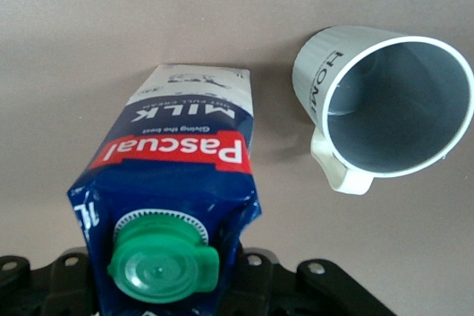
After flipping this image so top swaps with bottom, is the cup on the right or left?

right

Counting pixel columns from the left edge, does the cup sit in a higher-numbered column than the green cap at 163,262?

yes

Suppose someone stood far beyond both objects, looking straight back toward the camera. Which would be nearer to them, the green cap at 163,262 or the cup?

the cup

Using a heat-style depth colormap where near is light and far is dark, would the cup or the green cap at 163,262 be the darker patch? Answer the green cap at 163,262 or the cup.

the cup

